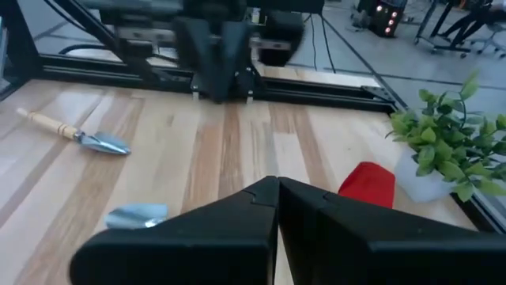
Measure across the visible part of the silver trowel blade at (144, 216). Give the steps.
True span ≈ 6.7 cm
Endpoints: (107, 216), (167, 216)
Span in pixels = 167 − 107 = 60 px
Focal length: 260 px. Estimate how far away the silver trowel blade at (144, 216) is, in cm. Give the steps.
Depth = focal length × true span ÷ span in pixels = 260 × 6.7 ÷ 60 = 29.0 cm
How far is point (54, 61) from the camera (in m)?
0.50
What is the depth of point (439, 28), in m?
4.24
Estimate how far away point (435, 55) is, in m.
4.05
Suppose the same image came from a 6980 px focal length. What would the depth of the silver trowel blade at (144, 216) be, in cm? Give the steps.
Depth = focal length × true span ÷ span in pixels = 6980 × 6.7 ÷ 60 = 779.4 cm
